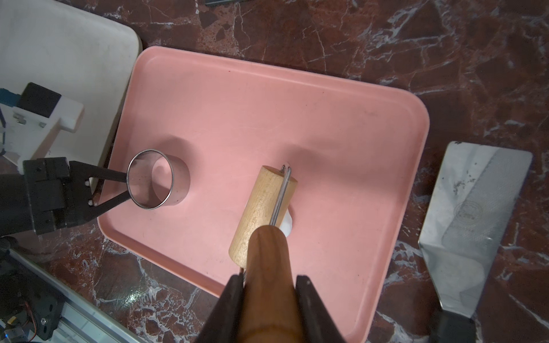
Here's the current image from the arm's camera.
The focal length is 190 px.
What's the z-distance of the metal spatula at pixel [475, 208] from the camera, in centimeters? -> 18.3 centimeters
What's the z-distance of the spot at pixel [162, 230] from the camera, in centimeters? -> 27.2 centimeters
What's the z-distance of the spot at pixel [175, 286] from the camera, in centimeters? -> 26.7 centimeters
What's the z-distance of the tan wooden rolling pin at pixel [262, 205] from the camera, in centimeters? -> 18.1 centimeters
